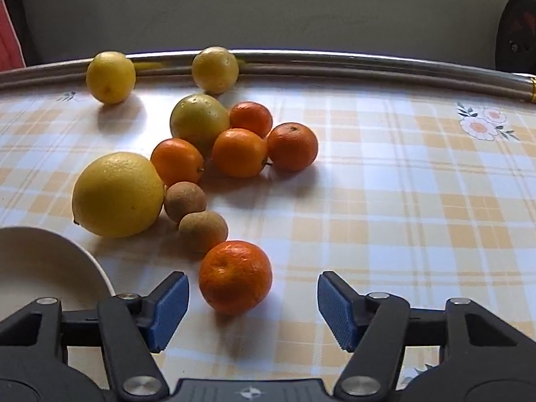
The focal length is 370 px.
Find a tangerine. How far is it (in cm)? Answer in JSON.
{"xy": [235, 273], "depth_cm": 17.9}
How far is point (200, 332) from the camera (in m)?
0.190
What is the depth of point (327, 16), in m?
1.242
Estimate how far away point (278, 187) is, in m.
0.265
